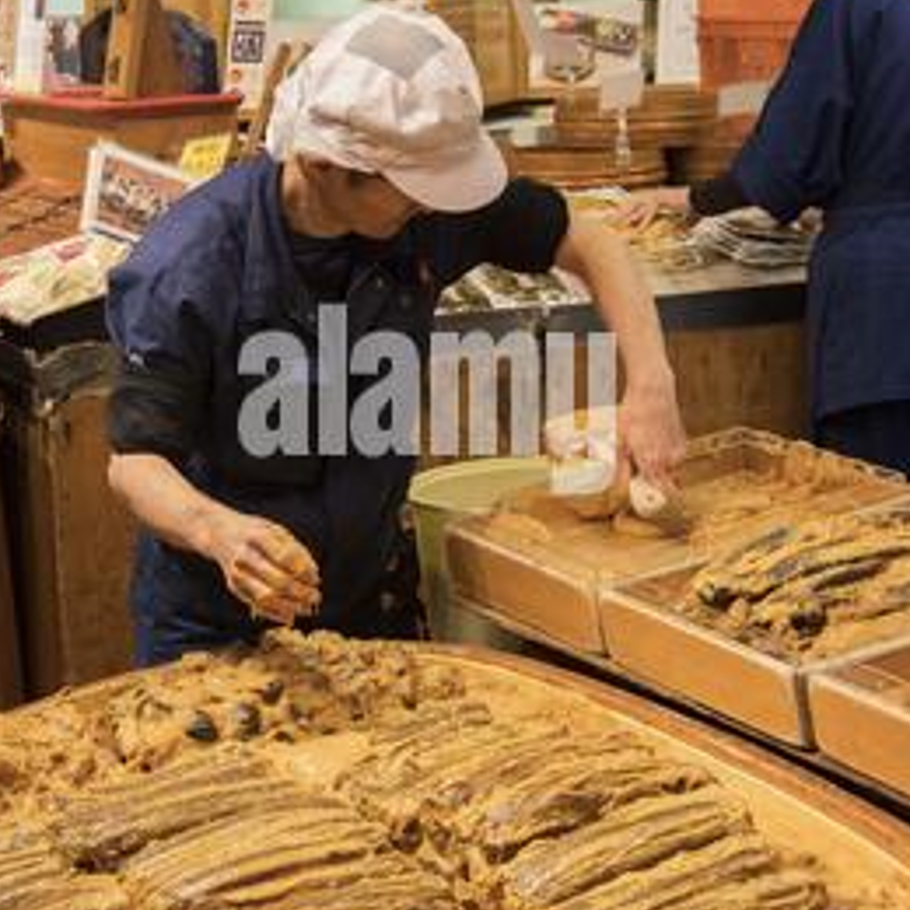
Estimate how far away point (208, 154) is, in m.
5.29
